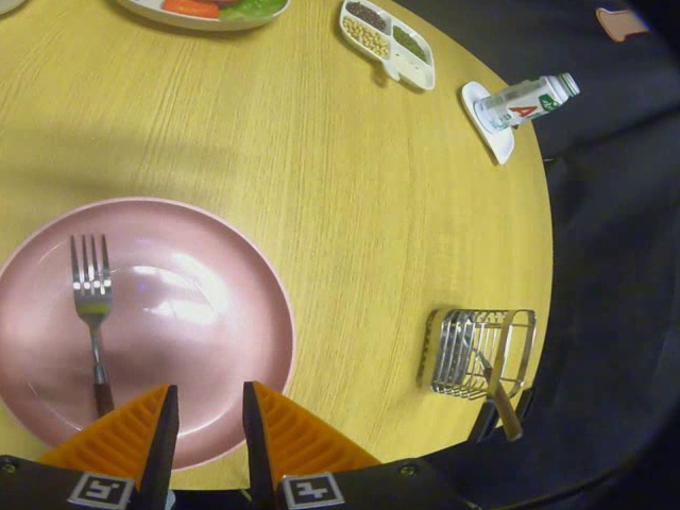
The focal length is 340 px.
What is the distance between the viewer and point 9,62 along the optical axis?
0.13 meters

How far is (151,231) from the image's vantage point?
0.630ft

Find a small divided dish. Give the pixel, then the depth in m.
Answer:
[386, 40], 0.374 m

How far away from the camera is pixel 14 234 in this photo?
0.15 m

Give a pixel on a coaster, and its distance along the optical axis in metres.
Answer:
(502, 145), 0.526 metres

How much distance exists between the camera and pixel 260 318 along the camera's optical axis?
23.2cm

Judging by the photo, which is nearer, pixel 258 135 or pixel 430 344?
pixel 258 135

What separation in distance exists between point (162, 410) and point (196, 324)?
0.369 feet

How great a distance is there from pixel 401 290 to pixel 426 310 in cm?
5.0

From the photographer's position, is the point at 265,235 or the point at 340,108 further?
the point at 340,108

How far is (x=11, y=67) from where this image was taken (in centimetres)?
13.6

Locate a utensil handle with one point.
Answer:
(503, 400)

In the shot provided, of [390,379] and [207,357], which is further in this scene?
[390,379]

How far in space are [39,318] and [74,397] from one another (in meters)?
0.07

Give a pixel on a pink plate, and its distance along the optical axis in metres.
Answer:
(210, 357), 0.216 metres

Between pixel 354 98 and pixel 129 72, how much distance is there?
0.23m

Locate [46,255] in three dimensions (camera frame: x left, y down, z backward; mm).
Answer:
(173, 2, -150)

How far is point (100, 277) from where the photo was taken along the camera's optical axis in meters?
0.18

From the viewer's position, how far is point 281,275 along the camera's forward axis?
0.863 ft

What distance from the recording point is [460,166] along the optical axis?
0.44 m

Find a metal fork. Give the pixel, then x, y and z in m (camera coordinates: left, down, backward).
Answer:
(91, 303), at (0.152, 0.038, -0.171)

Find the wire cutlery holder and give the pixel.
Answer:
(476, 353)

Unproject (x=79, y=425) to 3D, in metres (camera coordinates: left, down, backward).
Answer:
(0.161, 0.140, -0.153)
